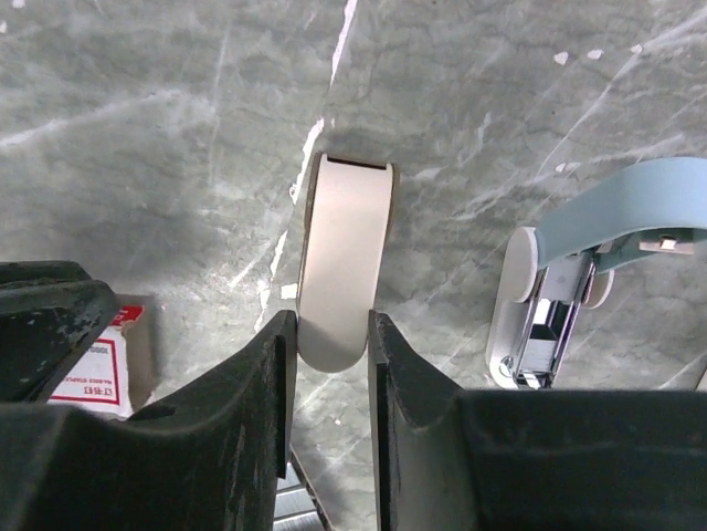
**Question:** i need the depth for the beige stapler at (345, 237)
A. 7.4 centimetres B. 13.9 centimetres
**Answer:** B

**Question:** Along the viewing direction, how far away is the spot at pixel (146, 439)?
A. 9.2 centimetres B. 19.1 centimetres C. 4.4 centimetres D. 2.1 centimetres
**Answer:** C

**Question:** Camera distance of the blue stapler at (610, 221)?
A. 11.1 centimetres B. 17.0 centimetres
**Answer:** A

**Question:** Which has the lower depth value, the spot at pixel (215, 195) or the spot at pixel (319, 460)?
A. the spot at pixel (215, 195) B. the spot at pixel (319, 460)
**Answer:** A

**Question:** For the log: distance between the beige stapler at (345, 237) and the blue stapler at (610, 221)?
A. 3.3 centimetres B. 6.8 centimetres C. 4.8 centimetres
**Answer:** B

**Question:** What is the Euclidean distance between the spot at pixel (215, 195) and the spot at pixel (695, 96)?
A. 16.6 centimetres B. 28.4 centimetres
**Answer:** A

